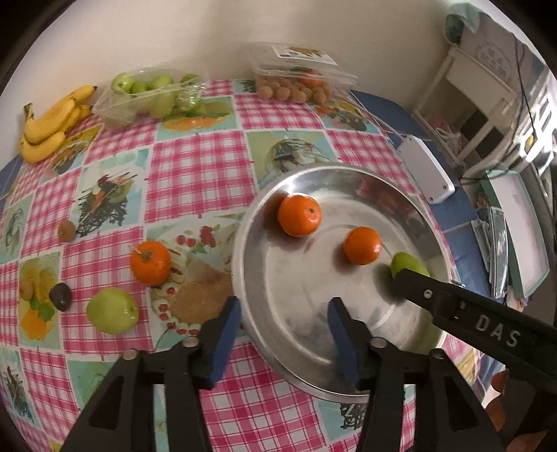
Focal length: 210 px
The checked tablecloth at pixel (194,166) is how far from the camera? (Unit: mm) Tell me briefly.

Close to 218 millimeters.

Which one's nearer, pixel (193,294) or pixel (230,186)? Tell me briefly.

Pixel (193,294), I think.

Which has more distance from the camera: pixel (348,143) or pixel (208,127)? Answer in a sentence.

That's pixel (348,143).

